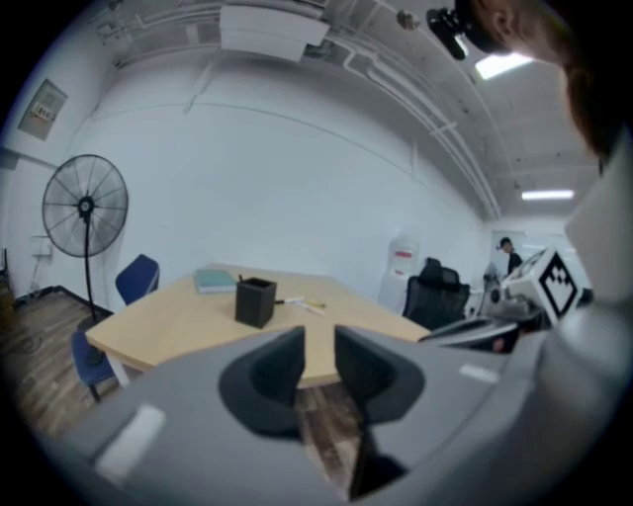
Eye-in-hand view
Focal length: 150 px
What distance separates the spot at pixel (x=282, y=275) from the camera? 105.0 centimetres.
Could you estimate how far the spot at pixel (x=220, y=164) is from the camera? 93.7 centimetres.
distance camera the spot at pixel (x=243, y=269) 100.4 centimetres.
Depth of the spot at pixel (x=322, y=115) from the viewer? 117.2 centimetres.
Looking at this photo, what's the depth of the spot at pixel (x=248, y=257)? 109.9 centimetres.
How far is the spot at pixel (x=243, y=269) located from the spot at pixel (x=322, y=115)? 161.7 centimetres.
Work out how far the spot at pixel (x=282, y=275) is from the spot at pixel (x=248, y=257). 31.3 centimetres.
